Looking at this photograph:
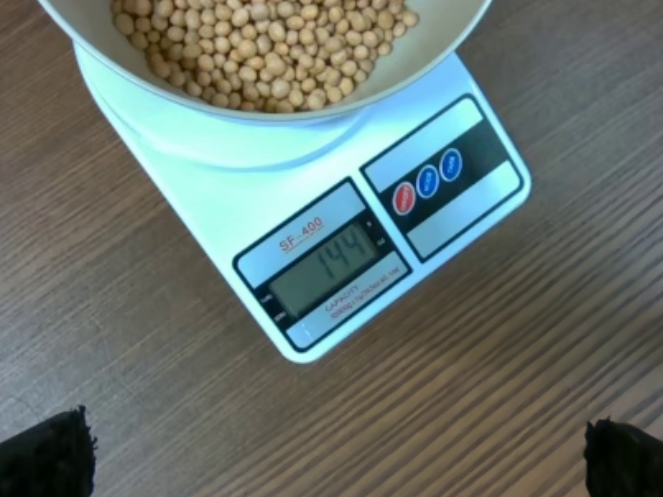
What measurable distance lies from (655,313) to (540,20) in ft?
0.568

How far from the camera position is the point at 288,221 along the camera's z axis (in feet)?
0.807

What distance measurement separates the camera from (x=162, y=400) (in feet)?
0.848

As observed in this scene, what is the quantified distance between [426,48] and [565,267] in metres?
0.148

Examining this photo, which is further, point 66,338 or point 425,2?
point 66,338

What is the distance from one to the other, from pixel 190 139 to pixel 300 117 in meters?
0.072

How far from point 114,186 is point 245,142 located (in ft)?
0.258

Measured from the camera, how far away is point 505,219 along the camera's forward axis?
0.919 feet

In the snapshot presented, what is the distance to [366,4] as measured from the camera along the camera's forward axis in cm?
22.6

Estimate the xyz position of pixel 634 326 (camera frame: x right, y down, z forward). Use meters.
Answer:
(0.167, 0.043, 0.286)

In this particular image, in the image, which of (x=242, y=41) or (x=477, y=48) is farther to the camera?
(x=477, y=48)

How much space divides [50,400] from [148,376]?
4.6 cm

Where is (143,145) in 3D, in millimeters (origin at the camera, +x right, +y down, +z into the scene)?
(-82, -45, 237)

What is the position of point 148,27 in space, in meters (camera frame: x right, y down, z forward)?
(-0.071, -0.086, 0.212)

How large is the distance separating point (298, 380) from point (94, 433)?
9.9 centimetres

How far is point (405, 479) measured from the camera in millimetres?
270

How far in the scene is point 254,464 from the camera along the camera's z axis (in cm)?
26.2

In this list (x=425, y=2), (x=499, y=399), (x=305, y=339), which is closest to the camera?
(x=425, y=2)

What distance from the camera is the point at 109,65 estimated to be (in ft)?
0.527

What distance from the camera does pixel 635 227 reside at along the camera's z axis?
28.8cm

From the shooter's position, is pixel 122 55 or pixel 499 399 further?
pixel 499 399

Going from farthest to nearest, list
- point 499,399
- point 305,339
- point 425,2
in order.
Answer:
point 499,399
point 305,339
point 425,2

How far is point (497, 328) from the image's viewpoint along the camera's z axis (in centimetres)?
27.8
